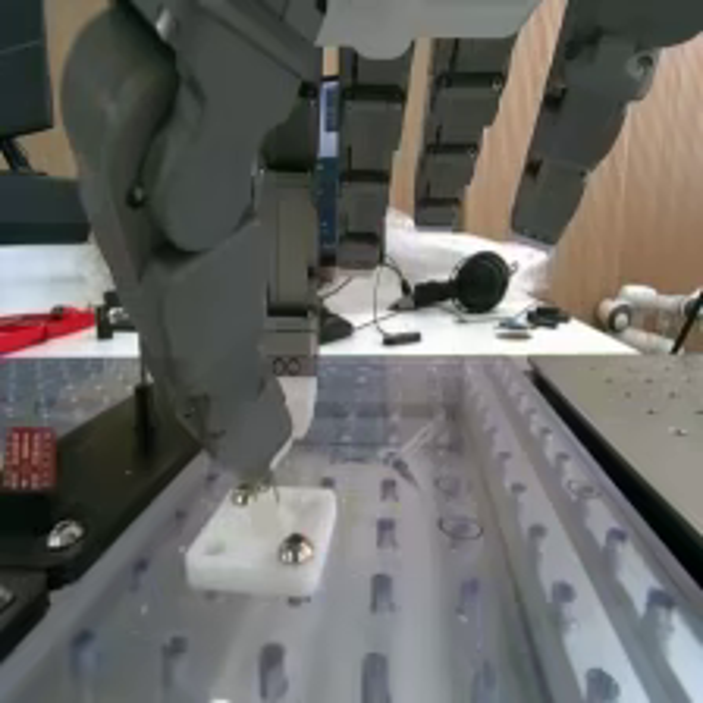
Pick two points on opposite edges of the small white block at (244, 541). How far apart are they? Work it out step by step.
Real size ≈ 4.1 cm
Edges: (196, 541), (331, 541)
Apparent size = 331 - 196 = 135 px
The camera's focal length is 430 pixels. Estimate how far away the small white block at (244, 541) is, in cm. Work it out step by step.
Depth = focal length · real size / apparent size = 430 · 4.1 / 135 = 13.1 cm
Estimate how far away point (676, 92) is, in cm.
239.0
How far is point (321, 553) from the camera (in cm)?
12.6
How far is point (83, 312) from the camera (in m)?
0.942
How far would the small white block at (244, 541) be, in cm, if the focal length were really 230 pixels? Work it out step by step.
Depth = focal length · real size / apparent size = 230 · 4.1 / 135 = 7.0 cm
